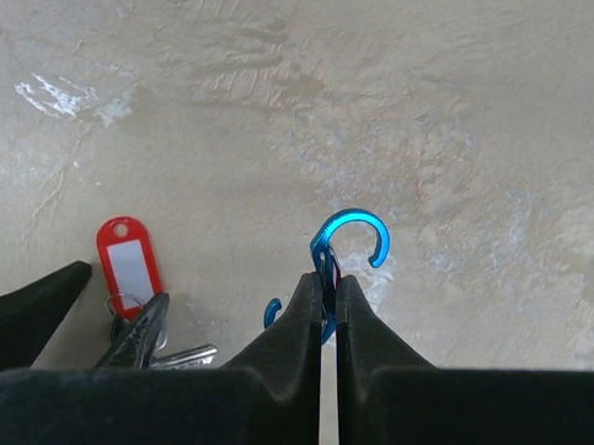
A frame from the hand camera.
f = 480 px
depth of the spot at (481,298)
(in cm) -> around 25 cm
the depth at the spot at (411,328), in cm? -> around 25 cm
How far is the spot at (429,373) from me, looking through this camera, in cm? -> around 3 cm
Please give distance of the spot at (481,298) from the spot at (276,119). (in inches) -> around 5 in
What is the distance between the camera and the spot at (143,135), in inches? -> around 9 in
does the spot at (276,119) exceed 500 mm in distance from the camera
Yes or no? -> no
